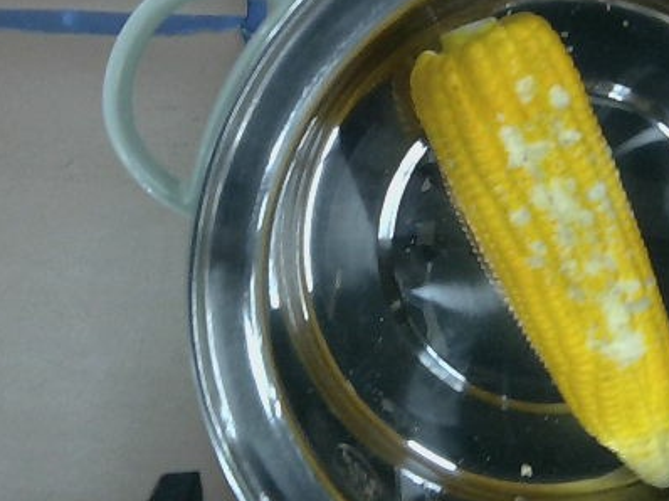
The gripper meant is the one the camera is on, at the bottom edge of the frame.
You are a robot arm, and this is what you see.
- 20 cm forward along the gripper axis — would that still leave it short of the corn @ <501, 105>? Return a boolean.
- False
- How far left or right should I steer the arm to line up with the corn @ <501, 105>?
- Right 1.0 in.
